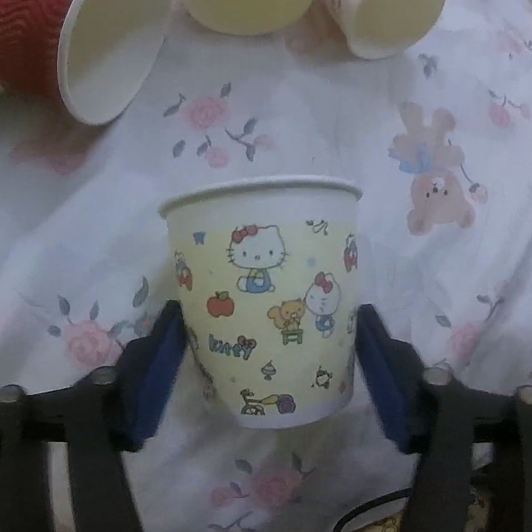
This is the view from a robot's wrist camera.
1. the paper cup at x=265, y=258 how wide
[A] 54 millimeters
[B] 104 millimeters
[A]
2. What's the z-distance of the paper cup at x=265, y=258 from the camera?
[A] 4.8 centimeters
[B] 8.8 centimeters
[B]
